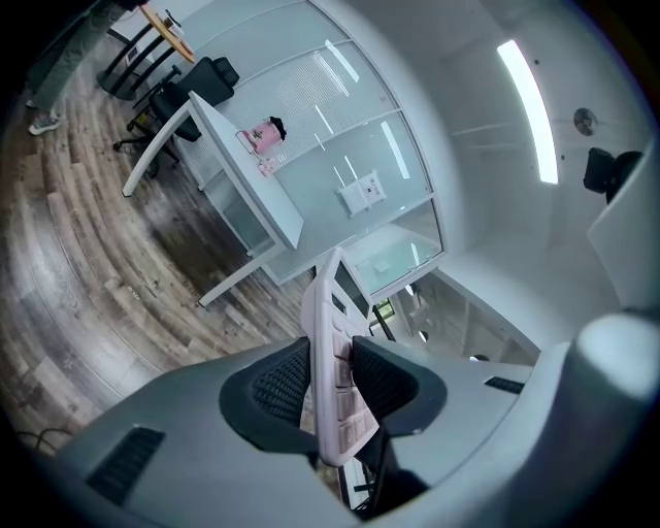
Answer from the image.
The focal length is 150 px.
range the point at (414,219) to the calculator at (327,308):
2.40 metres
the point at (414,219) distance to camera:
2.05 metres
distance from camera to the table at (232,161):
0.57 metres
